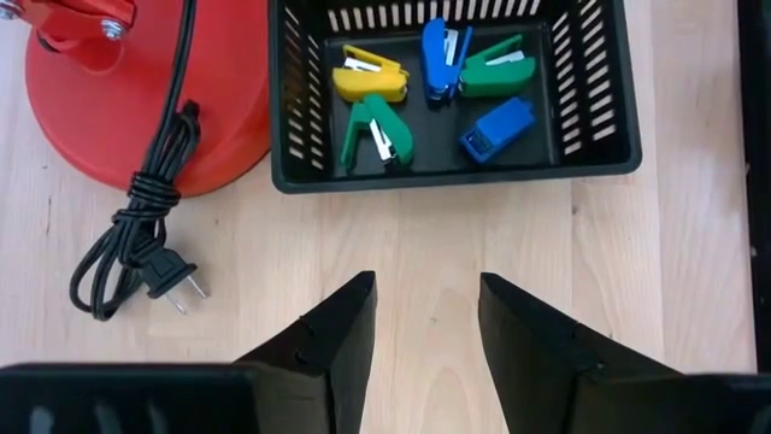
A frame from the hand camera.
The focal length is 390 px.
Relative to the gripper, the black basket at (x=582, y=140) is on the right.
The forward distance from the fingertips along the approach axis to the black basket is 10.0 cm.
Aligning the fingers with the black basket, as seen in the wrist camera, takes a vertical move of 2.7 cm up.
